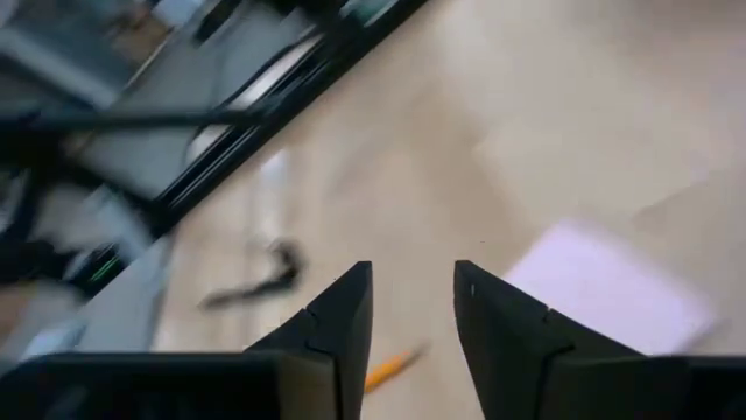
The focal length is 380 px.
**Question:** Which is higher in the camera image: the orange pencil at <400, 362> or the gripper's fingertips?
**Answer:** The gripper's fingertips.

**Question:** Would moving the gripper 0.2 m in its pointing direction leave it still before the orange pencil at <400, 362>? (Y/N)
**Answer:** N.

